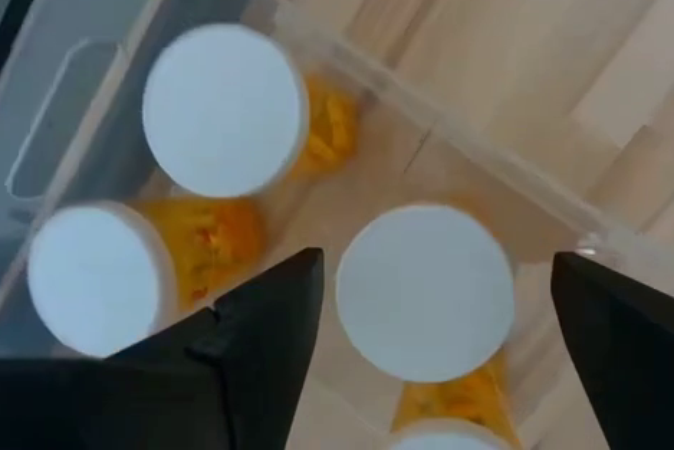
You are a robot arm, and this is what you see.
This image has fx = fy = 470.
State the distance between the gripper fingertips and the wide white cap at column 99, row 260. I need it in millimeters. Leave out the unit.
87
